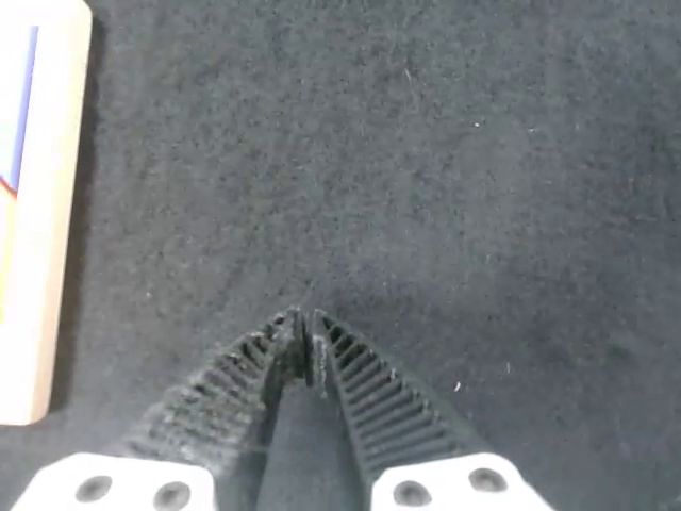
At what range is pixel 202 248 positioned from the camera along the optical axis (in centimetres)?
14.2

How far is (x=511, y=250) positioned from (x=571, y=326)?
0.028 m

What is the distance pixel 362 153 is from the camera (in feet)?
0.471

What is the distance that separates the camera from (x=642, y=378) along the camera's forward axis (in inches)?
5.54

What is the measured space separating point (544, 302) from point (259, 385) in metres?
0.089

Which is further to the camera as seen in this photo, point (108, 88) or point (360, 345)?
point (108, 88)

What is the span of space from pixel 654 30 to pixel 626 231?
62mm

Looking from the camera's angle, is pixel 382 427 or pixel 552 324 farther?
pixel 552 324

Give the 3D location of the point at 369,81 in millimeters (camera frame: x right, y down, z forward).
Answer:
(11, -50, 144)

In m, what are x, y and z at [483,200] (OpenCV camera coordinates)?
(0.044, -0.014, 0.143)

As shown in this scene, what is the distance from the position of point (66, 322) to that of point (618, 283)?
16.1cm

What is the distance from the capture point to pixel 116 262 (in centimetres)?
14.1

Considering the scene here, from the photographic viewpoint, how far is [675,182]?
14.4cm

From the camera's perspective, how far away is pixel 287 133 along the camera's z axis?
144 mm

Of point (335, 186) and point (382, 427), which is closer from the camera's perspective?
point (382, 427)

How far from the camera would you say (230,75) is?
144 mm

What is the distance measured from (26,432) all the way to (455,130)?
15.2cm

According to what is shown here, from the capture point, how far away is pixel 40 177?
135mm

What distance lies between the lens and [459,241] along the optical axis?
0.468ft

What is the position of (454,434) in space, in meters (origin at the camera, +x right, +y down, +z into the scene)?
(0.022, 0.034, 0.088)

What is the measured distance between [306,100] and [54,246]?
83 millimetres
